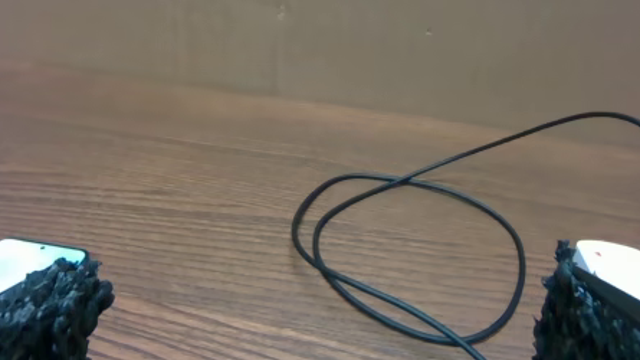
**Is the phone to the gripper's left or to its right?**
left

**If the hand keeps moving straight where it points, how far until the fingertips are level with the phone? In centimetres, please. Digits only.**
18.6

